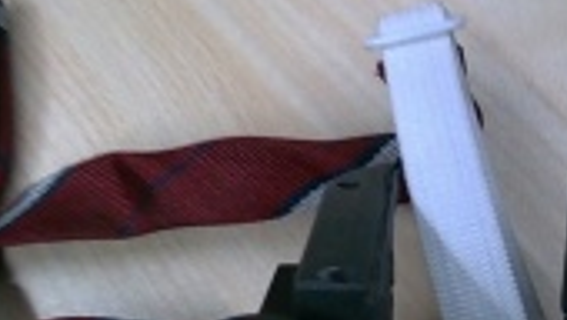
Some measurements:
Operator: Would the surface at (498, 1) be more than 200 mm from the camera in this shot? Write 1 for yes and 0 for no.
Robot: 0
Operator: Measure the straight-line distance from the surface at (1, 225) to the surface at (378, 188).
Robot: 74 mm
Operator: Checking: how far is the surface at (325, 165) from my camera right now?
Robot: 118 mm
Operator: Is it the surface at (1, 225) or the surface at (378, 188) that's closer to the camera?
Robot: The surface at (378, 188)
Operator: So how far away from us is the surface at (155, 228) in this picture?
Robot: 125 mm
